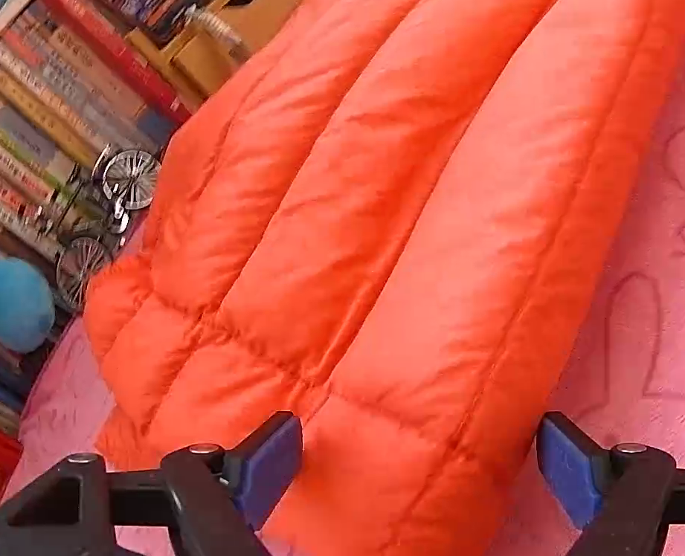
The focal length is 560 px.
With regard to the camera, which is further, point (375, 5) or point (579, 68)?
point (375, 5)

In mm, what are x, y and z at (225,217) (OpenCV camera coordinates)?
(-44, -22, 204)

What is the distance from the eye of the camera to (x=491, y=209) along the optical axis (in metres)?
0.156

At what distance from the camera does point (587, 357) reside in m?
0.173

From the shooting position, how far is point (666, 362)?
6.03 inches

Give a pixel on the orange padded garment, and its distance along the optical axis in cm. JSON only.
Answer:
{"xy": [424, 165], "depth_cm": 18.5}

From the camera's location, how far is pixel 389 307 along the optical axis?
16.0 centimetres

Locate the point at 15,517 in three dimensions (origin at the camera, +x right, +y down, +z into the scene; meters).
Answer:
(-0.053, 0.037, 0.071)

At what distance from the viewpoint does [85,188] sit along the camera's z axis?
1.570 feet

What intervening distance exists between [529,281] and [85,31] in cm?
47.2

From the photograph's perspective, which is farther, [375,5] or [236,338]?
[375,5]

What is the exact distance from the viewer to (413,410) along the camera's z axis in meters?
0.135

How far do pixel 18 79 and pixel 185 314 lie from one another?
395mm

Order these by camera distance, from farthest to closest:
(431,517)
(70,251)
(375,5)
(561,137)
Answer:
1. (70,251)
2. (375,5)
3. (561,137)
4. (431,517)

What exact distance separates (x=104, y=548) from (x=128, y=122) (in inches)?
20.35

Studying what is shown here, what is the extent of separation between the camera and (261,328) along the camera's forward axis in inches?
6.93

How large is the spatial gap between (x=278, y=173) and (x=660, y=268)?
14.2 cm

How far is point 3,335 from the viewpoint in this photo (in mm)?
399
